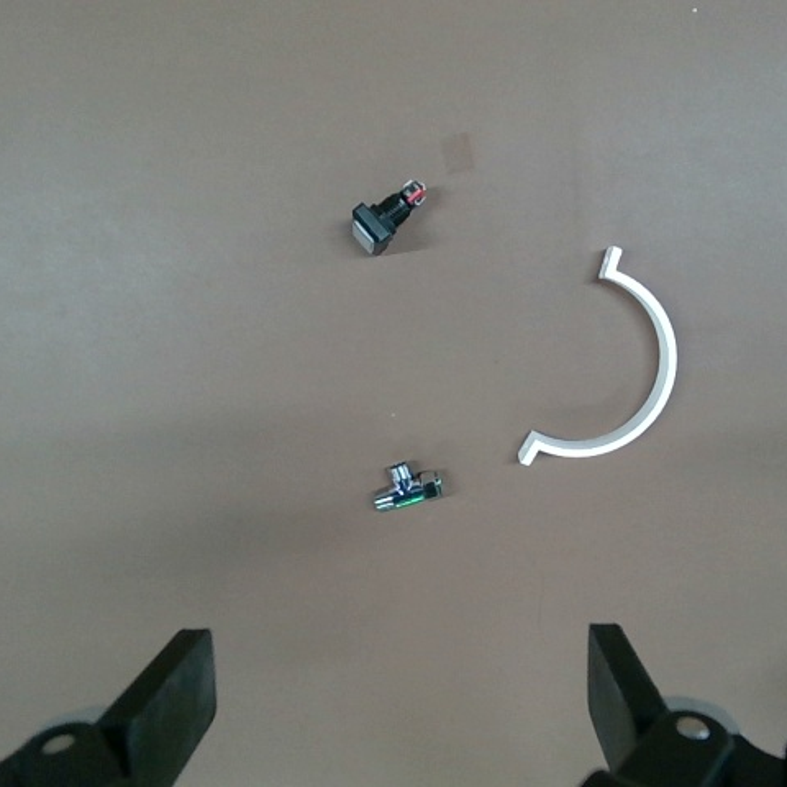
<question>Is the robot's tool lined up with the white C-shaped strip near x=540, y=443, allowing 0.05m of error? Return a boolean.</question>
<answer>false</answer>
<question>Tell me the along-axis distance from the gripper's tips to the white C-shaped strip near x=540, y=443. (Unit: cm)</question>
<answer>37.9</answer>
